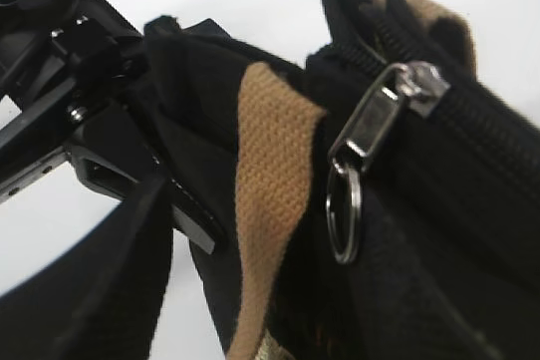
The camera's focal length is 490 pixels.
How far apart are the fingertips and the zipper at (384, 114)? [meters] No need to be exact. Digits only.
0.04
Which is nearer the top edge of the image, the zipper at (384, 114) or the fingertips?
the zipper at (384, 114)
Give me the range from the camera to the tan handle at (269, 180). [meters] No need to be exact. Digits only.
0.13
